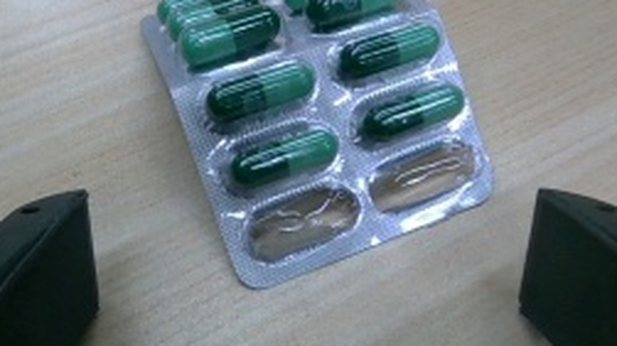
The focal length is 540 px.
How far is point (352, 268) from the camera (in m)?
0.106
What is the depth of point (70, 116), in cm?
12.3
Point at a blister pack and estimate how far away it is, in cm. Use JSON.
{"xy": [315, 111], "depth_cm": 10.5}
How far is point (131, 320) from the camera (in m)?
0.101
